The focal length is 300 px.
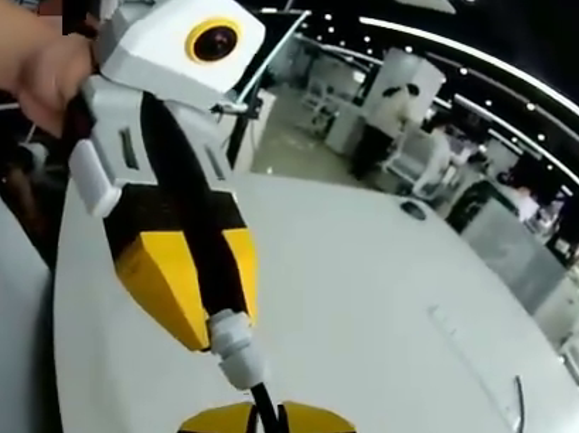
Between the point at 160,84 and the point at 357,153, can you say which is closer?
the point at 160,84

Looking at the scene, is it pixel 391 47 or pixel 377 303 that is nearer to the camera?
pixel 377 303

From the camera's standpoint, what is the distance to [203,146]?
0.463ft

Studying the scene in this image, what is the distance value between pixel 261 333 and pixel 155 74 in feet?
0.943

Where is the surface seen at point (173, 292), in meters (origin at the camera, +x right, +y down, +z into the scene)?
(-0.039, 0.025, 0.092)

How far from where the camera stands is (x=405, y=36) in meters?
4.100

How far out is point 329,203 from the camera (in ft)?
2.354

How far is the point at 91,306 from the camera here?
0.830ft

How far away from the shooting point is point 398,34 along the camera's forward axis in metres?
4.194

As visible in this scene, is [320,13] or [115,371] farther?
[320,13]

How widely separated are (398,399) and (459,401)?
0.135 m

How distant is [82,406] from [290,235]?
0.414 metres

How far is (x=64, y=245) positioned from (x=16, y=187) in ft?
1.567

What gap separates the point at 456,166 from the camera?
3235 millimetres

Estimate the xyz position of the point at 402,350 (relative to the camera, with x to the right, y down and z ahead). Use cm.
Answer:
(17.3, 19.0, 38.8)

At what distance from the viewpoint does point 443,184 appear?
2.952m

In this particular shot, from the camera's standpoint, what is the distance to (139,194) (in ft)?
0.320

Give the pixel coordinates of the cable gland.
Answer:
[239,350]
